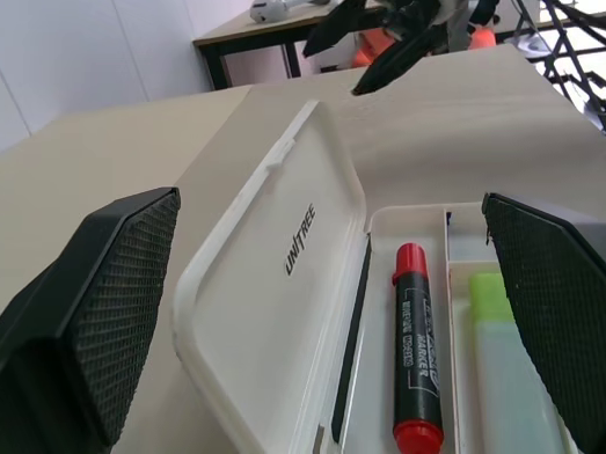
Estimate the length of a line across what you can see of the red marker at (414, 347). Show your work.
Real span ≈ 1.7 cm
Opposite edges: (396, 348), (435, 347)
Span in pixels = √((435 - 396)² + (348 - 347)²) = 39 px
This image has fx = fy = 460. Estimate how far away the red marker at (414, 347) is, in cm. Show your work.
Distance from the camera = focal length · real span / span in pixels = 460 · 1.7 / 39 = 20.1 cm
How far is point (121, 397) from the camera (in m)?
0.070
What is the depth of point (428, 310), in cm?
22.4
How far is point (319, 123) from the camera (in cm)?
28.5
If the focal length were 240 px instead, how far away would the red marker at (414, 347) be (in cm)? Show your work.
Distance from the camera = focal length · real span / span in pixels = 240 · 1.7 / 39 = 10.5 cm
